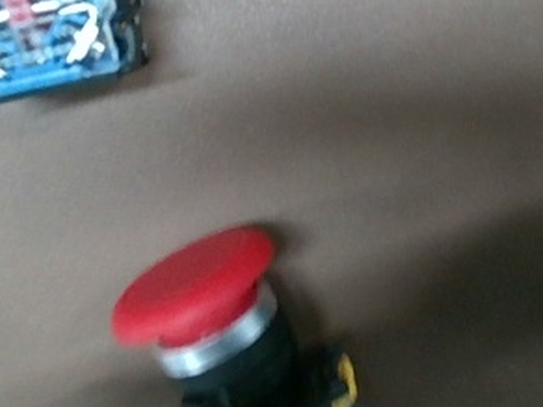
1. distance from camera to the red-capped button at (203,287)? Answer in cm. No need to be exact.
15cm
